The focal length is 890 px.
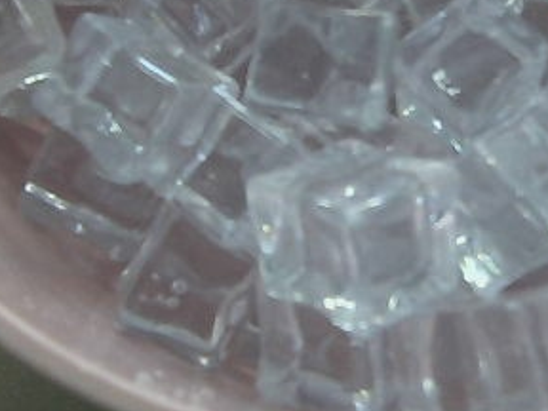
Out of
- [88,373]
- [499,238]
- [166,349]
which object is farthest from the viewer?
[166,349]

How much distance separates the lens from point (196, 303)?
0.527ft

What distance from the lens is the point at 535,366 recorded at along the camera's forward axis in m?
0.134

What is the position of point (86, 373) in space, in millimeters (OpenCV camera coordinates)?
(-22, 20, 110)

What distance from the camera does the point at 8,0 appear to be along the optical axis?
0.485 ft

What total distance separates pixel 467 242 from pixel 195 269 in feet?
0.162

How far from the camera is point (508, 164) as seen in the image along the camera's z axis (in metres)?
0.135

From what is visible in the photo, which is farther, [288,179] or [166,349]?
[166,349]

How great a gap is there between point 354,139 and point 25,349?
2.63 inches

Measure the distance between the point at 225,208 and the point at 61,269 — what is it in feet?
0.114

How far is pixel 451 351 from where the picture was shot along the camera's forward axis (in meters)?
0.136

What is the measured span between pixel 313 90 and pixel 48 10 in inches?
1.94

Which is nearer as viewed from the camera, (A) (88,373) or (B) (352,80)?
(A) (88,373)

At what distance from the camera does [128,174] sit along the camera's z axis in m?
0.155

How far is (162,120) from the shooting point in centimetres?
15.3

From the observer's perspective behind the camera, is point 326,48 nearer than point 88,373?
No

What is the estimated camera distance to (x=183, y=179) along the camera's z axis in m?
0.153

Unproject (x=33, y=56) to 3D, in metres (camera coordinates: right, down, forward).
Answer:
(-0.041, -0.026, 0.153)

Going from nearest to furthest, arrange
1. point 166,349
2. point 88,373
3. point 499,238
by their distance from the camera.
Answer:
point 88,373, point 499,238, point 166,349

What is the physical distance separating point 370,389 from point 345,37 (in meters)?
0.064

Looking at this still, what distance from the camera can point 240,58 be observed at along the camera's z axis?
165mm

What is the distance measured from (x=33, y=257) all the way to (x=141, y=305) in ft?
0.067

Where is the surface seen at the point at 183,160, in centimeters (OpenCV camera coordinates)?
(-1.5, -0.8, 15.3)
